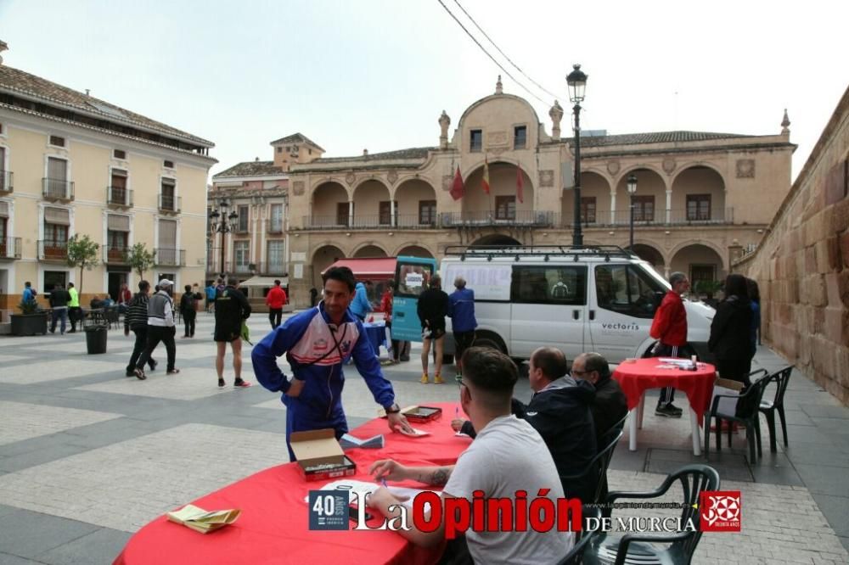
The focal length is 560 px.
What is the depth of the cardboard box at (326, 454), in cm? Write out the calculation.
Endpoints: (295, 462), (353, 462)
Actual size ≈ 26.3 cm
Apparent size = 353 − 295 = 58 px
Distance from the camera = focal length × actual size / apparent size = 560 × 26.3 / 58 = 253.9 cm
